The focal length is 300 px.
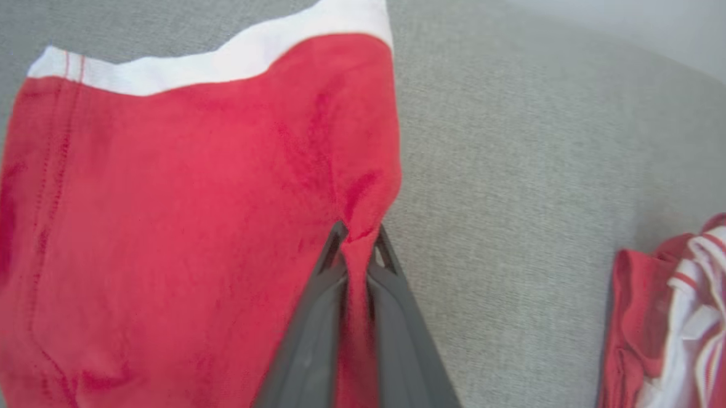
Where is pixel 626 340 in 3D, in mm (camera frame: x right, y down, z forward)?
(151, 78, 160)

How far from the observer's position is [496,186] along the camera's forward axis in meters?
0.187

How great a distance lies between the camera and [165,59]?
190 millimetres

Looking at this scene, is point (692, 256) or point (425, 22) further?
point (425, 22)

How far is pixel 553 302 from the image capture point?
172mm

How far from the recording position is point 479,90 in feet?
0.683

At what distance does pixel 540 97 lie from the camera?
21.4 centimetres

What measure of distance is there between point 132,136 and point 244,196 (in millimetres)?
74

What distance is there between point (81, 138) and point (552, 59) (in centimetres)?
31.9

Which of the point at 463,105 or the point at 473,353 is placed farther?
the point at 463,105

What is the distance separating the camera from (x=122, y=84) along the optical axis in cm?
18.1

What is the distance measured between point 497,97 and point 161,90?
215 millimetres

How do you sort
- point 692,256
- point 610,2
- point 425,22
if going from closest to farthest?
1. point 692,256
2. point 425,22
3. point 610,2

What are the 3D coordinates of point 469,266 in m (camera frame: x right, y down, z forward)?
(0.062, 0.036, 0.172)

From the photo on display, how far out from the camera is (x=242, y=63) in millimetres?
187

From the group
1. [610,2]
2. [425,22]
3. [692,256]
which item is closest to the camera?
[692,256]

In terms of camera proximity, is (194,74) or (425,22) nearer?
(194,74)

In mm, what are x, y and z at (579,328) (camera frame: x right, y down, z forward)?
(130, 75, 170)

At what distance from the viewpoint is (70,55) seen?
0.183m

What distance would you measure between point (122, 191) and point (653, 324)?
30.5 cm

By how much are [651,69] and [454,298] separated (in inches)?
10.56

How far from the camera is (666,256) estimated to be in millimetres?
176

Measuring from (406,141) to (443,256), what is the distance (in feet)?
0.242
